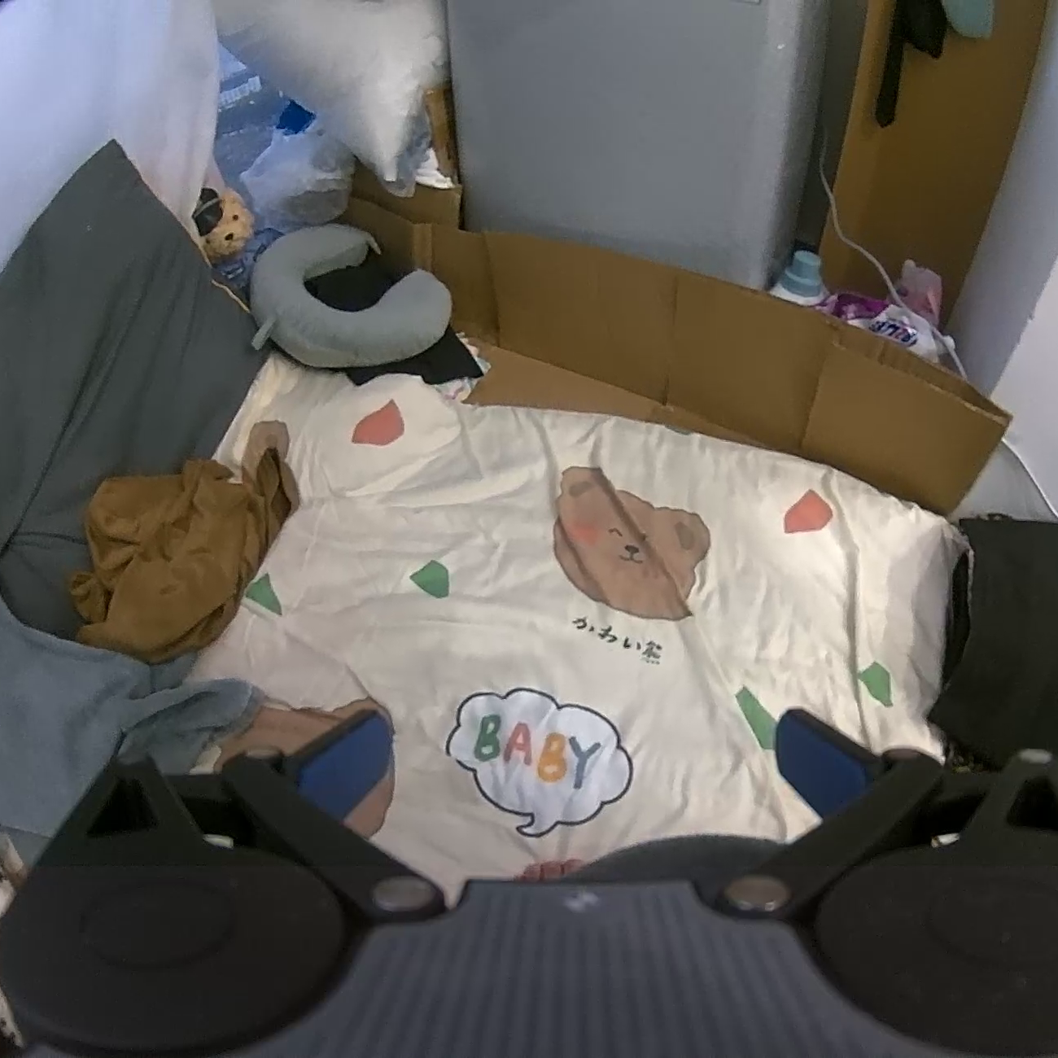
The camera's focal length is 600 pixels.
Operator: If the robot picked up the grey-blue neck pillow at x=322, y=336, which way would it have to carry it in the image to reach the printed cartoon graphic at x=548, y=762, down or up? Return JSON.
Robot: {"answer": "down"}
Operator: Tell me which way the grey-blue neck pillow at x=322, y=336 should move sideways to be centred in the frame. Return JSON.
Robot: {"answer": "right"}
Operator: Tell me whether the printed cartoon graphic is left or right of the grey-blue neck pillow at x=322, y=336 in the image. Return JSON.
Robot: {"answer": "right"}
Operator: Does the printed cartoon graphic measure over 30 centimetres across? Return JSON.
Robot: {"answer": false}
